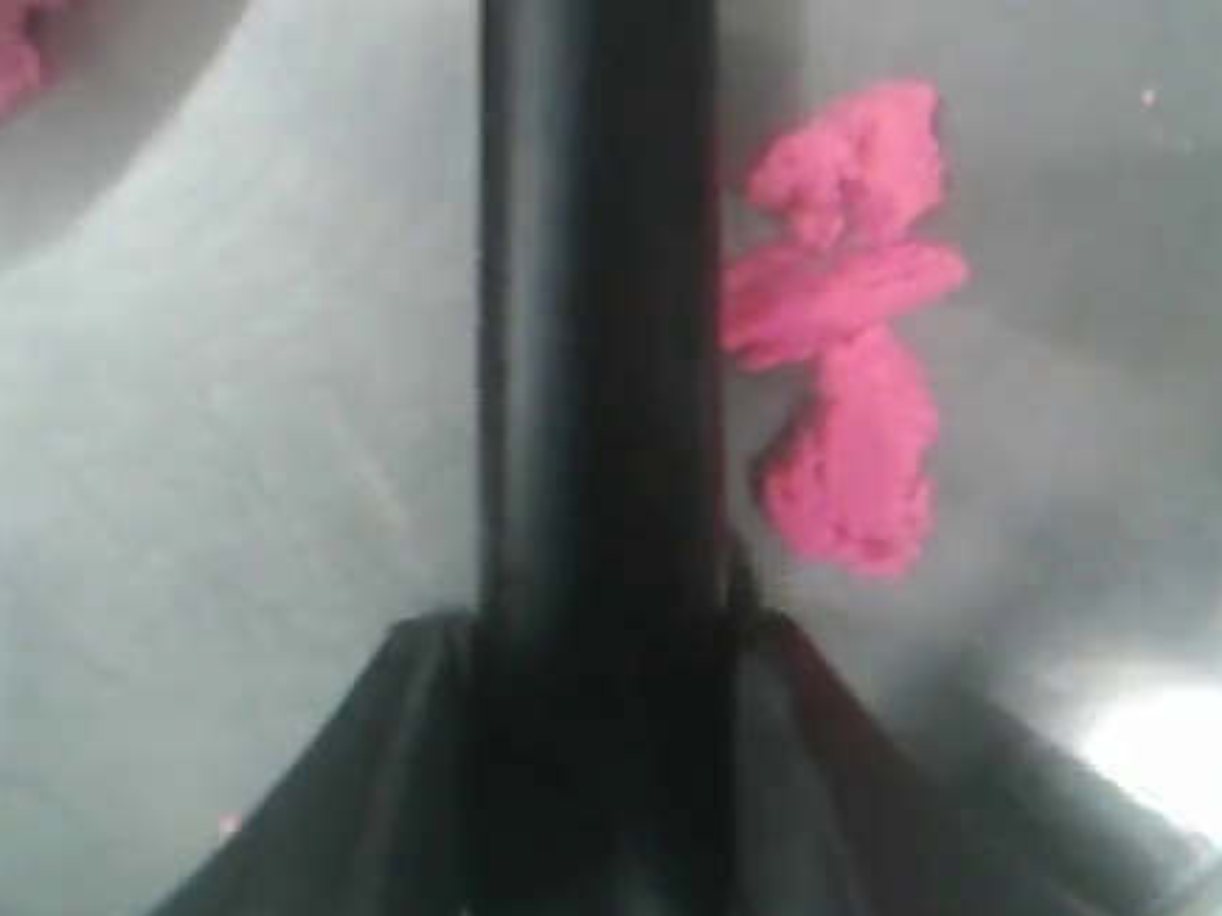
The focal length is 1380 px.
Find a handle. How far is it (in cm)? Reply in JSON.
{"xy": [599, 740], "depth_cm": 10.3}
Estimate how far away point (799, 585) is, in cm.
12.4
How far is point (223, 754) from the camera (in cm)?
12.3
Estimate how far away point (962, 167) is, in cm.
11.8
